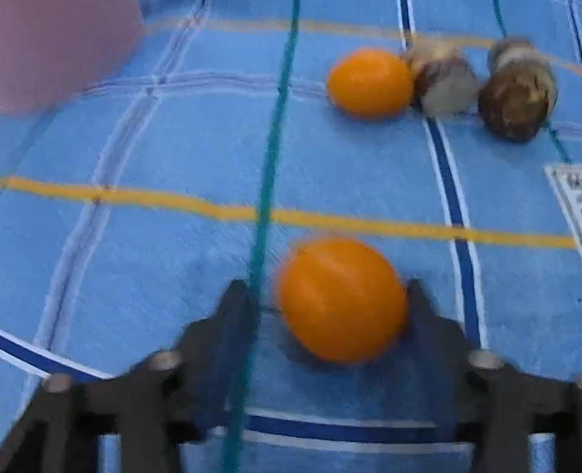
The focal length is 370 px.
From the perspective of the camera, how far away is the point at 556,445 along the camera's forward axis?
2.23 inches

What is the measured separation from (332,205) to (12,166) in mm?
182

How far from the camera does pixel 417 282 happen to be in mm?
113

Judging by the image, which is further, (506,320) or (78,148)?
(78,148)

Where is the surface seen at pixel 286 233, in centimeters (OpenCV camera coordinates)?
(-0.2, -0.1, 14.4)

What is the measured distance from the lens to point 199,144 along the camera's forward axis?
0.549 feet

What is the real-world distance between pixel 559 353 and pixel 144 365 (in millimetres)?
140

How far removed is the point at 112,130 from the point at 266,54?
10.1 centimetres

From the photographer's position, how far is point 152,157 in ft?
0.540

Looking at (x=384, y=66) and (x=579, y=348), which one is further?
(x=384, y=66)

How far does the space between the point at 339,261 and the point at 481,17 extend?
23.9cm

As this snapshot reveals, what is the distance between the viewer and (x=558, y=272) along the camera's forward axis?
0.127 m

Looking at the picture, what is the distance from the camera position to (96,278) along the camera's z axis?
13.4cm

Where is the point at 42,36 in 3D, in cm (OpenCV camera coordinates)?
(-15.5, -11.3, 16.3)

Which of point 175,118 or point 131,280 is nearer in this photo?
point 131,280

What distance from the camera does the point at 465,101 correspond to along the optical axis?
6.56 inches

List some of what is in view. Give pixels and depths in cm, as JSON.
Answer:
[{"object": "blue plaid cloth", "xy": [93, 145], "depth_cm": 17.2}, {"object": "orange", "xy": [343, 298], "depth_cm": 9.9}]

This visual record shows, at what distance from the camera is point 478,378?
70mm
